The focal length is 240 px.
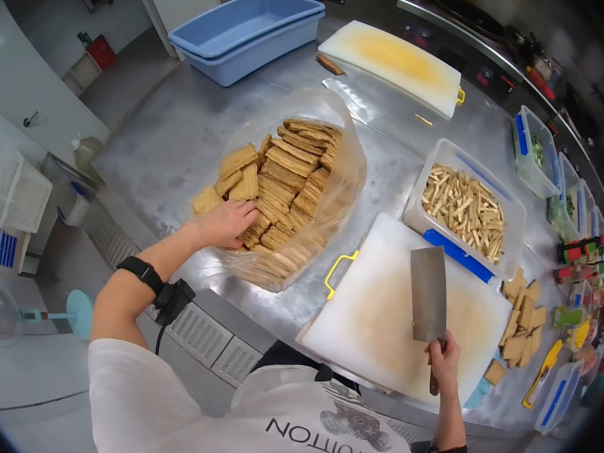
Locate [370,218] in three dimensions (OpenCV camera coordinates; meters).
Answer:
(0.165, -0.019, 0.552)

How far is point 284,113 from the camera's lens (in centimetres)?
59.8

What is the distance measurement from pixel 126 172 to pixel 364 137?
29.07 inches

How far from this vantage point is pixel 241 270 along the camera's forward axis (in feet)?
1.453

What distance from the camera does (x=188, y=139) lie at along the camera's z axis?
0.600m

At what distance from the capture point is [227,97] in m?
0.646

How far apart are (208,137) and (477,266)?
776 millimetres

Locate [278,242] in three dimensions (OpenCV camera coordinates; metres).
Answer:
(-0.046, 0.033, 0.472)

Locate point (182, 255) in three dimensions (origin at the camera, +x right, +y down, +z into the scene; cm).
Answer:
(-18.2, 4.7, 32.9)

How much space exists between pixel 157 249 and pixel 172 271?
1.58 inches

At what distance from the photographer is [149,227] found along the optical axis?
1.800 ft

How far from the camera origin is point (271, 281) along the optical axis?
452 millimetres

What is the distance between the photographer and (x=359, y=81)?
659 mm

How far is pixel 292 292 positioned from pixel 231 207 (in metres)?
0.229

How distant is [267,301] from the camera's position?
0.509m

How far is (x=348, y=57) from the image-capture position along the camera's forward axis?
0.689 metres

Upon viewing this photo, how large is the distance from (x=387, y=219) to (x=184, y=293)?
46.0 centimetres

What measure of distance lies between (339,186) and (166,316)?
31.5 cm
